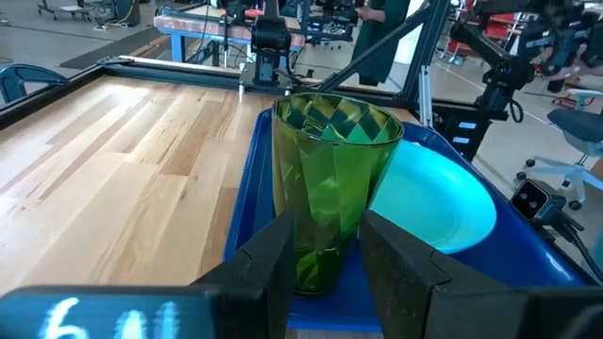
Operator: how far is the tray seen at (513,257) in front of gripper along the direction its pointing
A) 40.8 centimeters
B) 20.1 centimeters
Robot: B)
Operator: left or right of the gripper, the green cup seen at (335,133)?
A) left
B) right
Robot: B)
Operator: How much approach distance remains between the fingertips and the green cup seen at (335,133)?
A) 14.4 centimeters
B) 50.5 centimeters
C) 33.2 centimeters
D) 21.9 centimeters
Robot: A)
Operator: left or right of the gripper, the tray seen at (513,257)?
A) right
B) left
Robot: A)
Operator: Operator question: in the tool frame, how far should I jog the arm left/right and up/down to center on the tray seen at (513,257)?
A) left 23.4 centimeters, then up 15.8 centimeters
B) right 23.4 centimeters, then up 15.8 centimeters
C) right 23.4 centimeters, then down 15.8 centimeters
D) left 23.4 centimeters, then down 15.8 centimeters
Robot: C)
